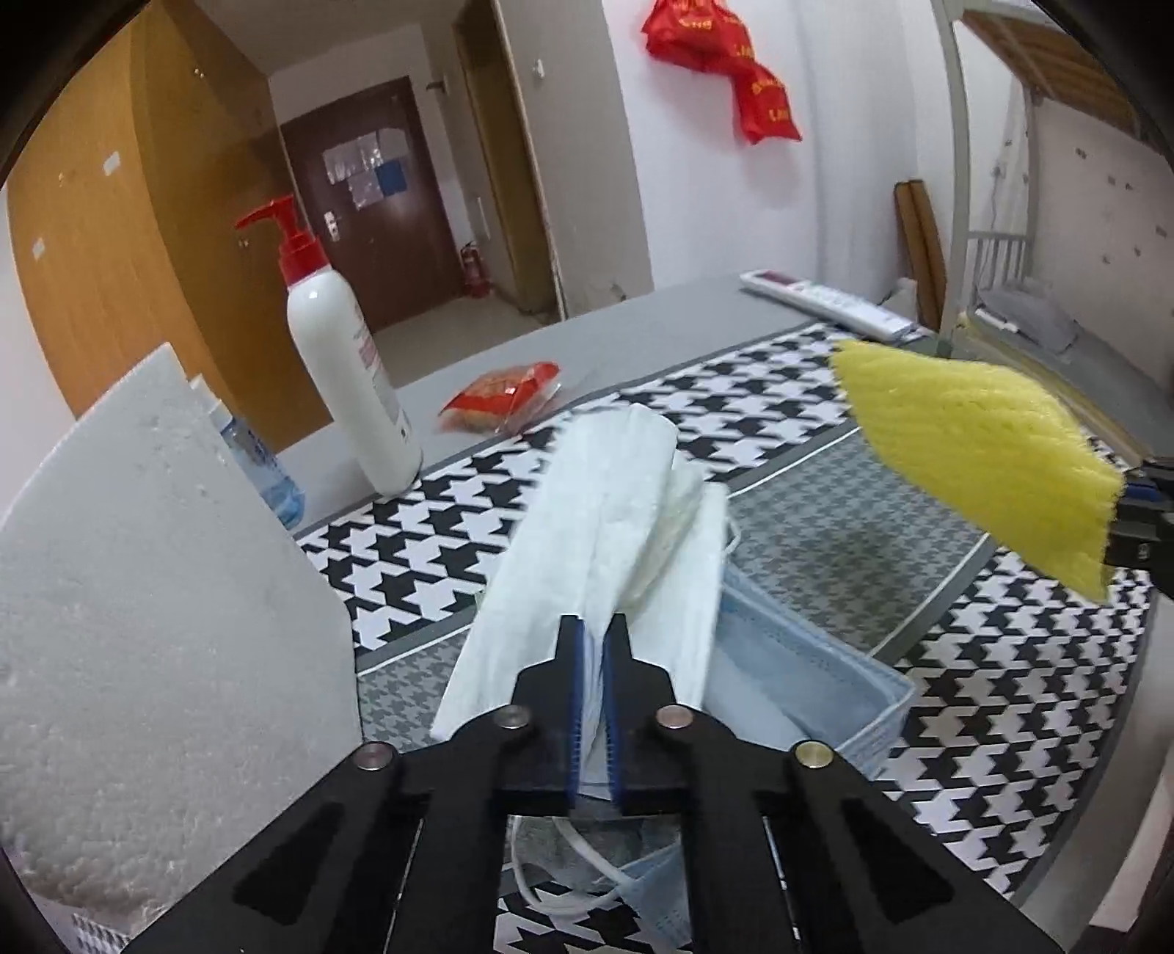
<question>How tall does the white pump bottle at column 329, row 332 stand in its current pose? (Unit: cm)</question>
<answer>16.5</answer>
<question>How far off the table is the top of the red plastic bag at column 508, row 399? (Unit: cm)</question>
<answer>2.6</answer>
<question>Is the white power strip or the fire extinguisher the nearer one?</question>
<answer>white power strip</answer>
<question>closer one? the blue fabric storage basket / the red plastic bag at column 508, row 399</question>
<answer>blue fabric storage basket</answer>
